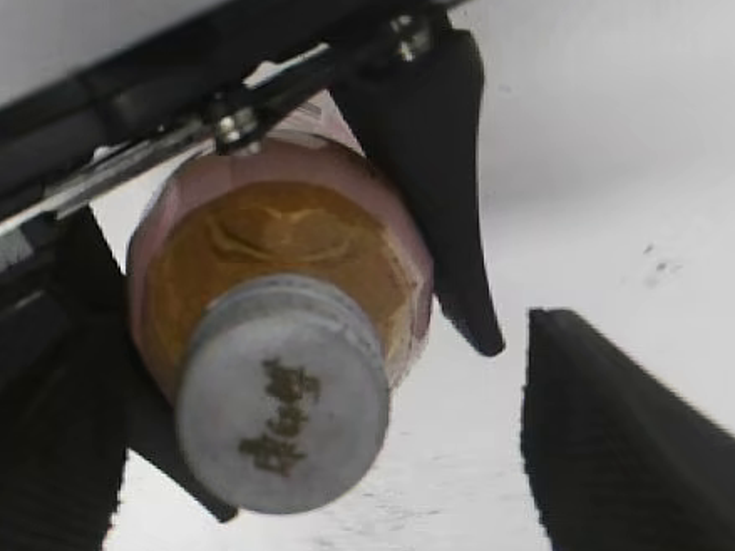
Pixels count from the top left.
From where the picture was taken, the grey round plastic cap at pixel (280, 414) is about 10 centimeters away.
